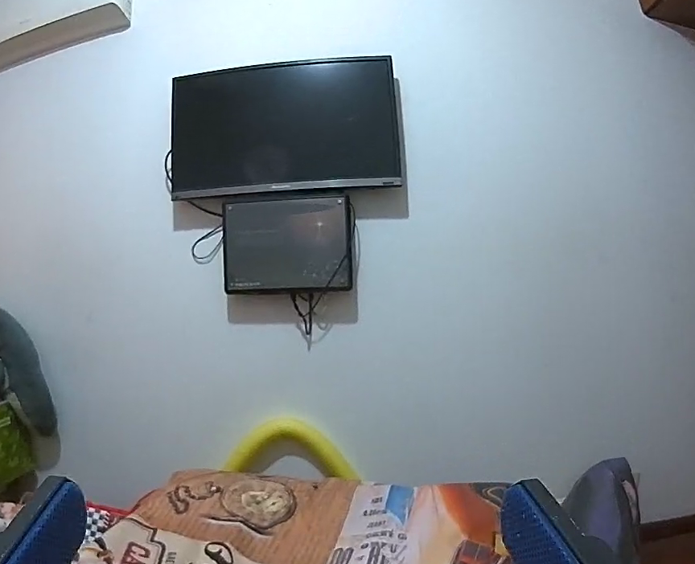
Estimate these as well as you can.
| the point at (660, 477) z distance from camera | 1.5 m |
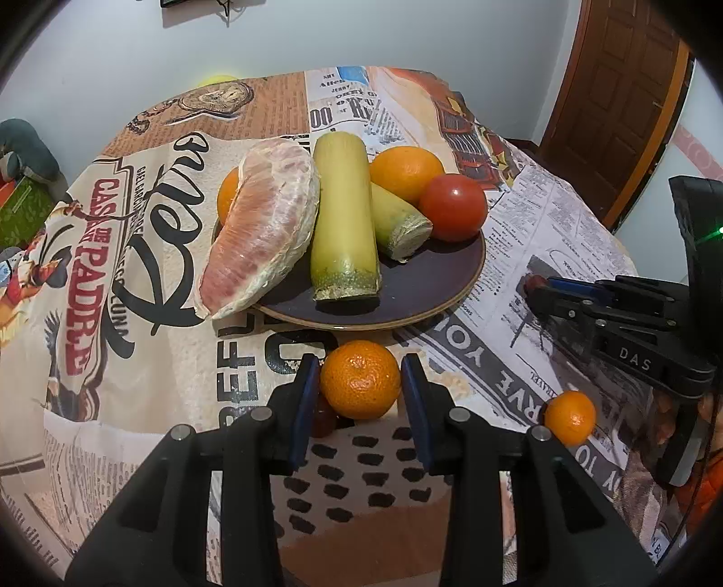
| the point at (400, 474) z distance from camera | 0.1 m |
